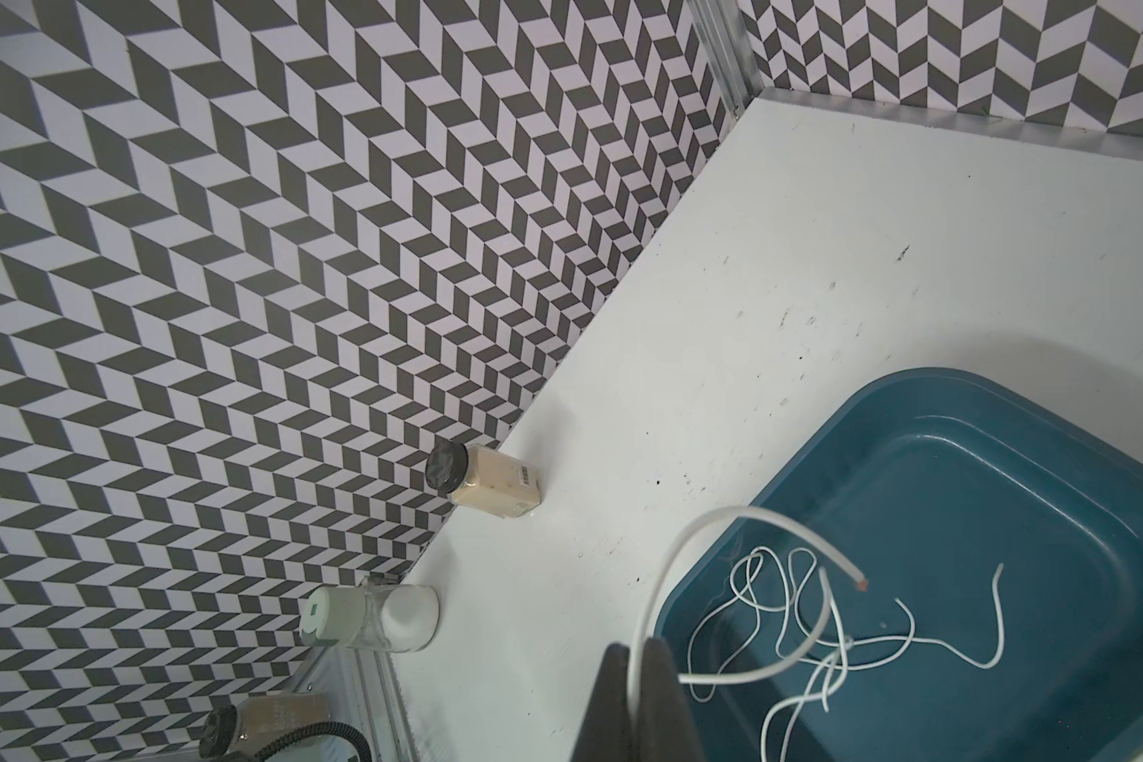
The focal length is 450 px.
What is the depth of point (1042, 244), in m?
0.297
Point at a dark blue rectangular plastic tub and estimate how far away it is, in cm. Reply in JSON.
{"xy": [943, 479], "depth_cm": 27.5}
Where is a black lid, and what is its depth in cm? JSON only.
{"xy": [450, 457], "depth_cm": 39.2}
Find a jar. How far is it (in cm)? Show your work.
Pixel: (490, 481)
Opposite edges: (427, 462), (540, 496)
Apparent size = √((540 - 427)² + (496 - 462)²) = 118 px
Real size ≈ 11.2 cm
Depth = focal length × real size / apparent size = 450 × 11.2 / 118 = 42.7 cm
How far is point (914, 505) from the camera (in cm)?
27.8
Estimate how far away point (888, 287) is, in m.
0.341
